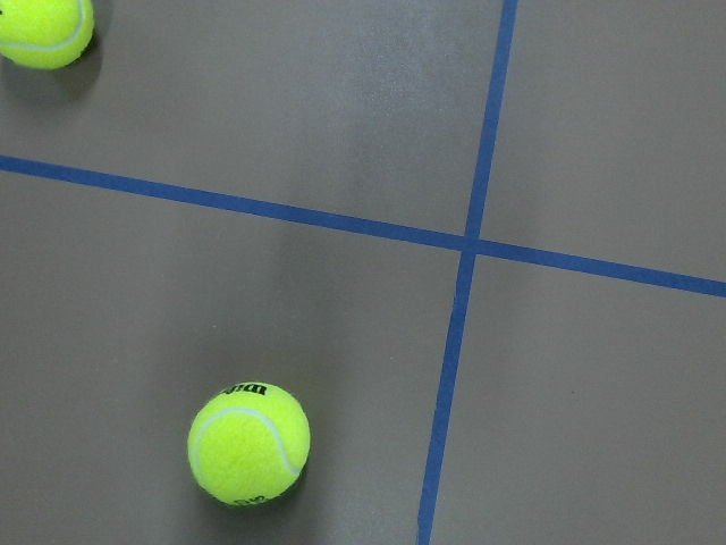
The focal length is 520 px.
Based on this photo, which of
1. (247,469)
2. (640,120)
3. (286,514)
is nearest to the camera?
(247,469)

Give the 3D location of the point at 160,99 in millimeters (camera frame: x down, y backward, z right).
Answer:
(-118, -360, -140)

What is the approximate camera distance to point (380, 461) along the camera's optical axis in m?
0.340

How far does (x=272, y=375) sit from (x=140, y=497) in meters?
0.116

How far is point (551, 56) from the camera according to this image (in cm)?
36.4

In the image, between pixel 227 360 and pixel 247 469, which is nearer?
pixel 247 469

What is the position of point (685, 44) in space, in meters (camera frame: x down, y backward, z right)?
(-0.158, -0.365, 0.226)

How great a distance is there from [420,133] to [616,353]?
0.197 m

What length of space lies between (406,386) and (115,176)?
9.55 inches

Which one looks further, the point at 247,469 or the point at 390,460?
the point at 390,460

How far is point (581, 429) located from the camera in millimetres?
343

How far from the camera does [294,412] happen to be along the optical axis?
299mm

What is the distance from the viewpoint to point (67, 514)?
13.29 inches

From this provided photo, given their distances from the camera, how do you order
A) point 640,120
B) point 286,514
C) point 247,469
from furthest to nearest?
point 640,120 > point 286,514 > point 247,469

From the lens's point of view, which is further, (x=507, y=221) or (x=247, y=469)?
(x=507, y=221)

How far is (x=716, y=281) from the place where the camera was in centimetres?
35.1

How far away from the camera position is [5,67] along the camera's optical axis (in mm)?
361

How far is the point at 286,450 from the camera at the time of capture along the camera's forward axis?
0.283 m

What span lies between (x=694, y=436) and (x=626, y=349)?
7.1 centimetres

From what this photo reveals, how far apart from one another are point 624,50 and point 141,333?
1.258ft

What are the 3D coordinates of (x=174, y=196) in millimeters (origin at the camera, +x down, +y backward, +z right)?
(-50, -355, -128)

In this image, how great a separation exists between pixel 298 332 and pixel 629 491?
0.239 m

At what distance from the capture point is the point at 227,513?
33.8 centimetres
